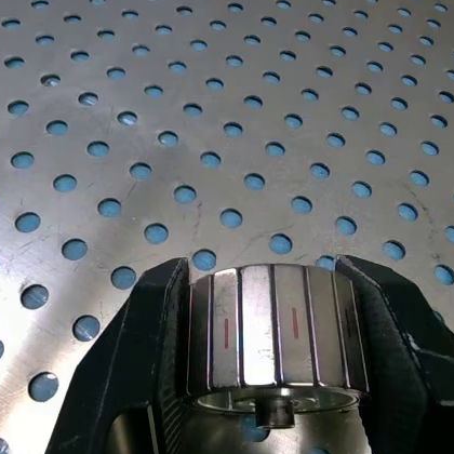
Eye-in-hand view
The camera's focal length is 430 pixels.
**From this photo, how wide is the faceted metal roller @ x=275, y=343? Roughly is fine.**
About 0.03 metres, judging by the image.

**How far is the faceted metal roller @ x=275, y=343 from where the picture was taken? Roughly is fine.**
About 0.07 metres from the camera.

